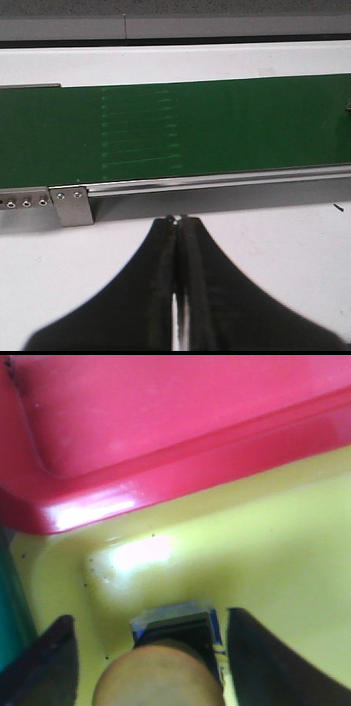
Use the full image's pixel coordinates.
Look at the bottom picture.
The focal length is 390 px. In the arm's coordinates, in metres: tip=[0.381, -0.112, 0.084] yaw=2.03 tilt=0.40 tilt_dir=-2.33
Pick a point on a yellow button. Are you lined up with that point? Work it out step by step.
Yellow button: pixel (163, 695)
Spot straight below the gripper: (155, 642)
Error right in the image ≈ 0.003 m
Error up in the image ≈ -0.013 m
Image right, in the arm's axes = (cos(yaw), sin(yaw)) = (cos(2.03), sin(2.03)) = (-0.443, 0.896)
Image up, in the arm's axes = (-sin(yaw), cos(yaw)) = (-0.896, -0.443)
Move = error right × image right + error up × image up = 0.003 × (-0.443, 0.896) + (-0.013) × (-0.896, -0.443) = (0.010, 0.008) m
New position = tip + move = (0.381, -0.112) + (0.010, 0.008) = (0.391, -0.104) m
Distance to move = √(0.010² + 0.008²) = 0.013 m
Lined up (within 0.02 m)? 0.013 < 0.02, so yes
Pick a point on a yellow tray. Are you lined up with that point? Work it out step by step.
Yellow tray: pixel (308, 561)
Spot straight below the gripper: (155, 642)
Error right in the image ≈ 0.062 m
Error up in the image ≈ 0.020 m
Image right, in the arm's axes = (cos(yaw), sin(yaw)) = (cos(2.03), sin(2.03)) = (-0.443, 0.896)
Image up, in the arm's axes = (-sin(yaw), cos(yaw)) = (-0.896, -0.443)
Move = error right × image right + error up × image up = 0.062 × (-0.443, 0.896) + 0.020 × (-0.896, -0.443) = (-0.045, 0.047) m
New position = tip + move = (0.381, -0.112) + (-0.045, 0.047) = (0.336, -0.065) m
Distance to move = √((-0.045)² + 0.047²) = 0.065 m
Lined up (within 0.02 m)? 0.065 ≥ 0.02, so no
